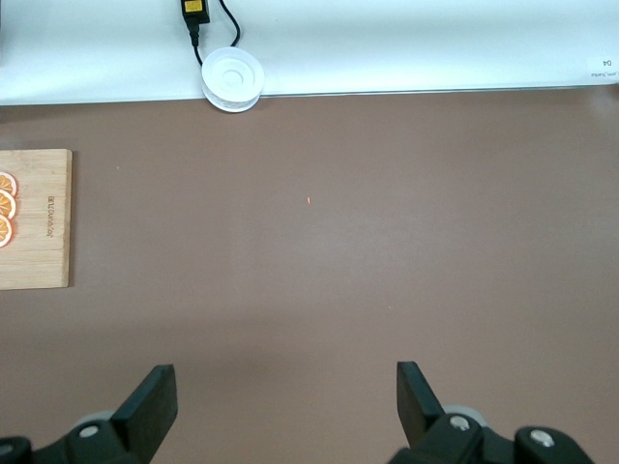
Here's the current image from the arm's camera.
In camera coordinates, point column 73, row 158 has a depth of 659 mm.
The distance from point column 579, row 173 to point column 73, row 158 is 914 mm.
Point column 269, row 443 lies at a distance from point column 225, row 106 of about 579 mm.
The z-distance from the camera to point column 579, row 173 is 678 mm.
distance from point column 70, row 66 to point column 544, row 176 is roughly 887 mm
